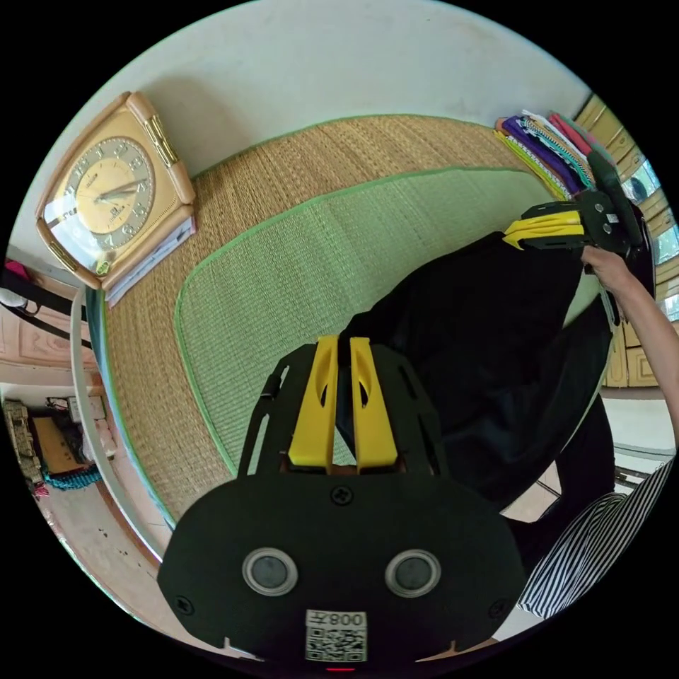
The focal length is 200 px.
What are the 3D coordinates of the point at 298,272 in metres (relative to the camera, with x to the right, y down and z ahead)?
(-0.065, -0.107, 0.275)

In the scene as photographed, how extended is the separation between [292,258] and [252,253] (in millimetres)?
68

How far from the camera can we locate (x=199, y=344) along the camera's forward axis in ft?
0.872

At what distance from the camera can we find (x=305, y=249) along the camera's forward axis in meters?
0.277

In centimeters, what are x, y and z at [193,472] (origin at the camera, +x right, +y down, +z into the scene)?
(-26.7, 22.5, 24.9)

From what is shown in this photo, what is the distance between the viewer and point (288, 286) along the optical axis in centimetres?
27.3

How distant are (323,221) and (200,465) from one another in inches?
17.95

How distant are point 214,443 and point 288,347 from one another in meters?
0.200

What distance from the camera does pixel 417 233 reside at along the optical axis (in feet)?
0.926

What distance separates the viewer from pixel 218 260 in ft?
0.903

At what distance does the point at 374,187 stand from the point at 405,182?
2.63 inches

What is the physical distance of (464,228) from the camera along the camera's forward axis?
0.936 ft

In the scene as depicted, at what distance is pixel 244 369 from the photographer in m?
0.265

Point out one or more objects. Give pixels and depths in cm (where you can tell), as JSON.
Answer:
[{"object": "black pants", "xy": [487, 361]}, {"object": "gold square clock", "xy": [114, 195]}, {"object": "larger tan woven mat", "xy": [234, 184], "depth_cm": 28.7}]

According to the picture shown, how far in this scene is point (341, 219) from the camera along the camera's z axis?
28.1 centimetres
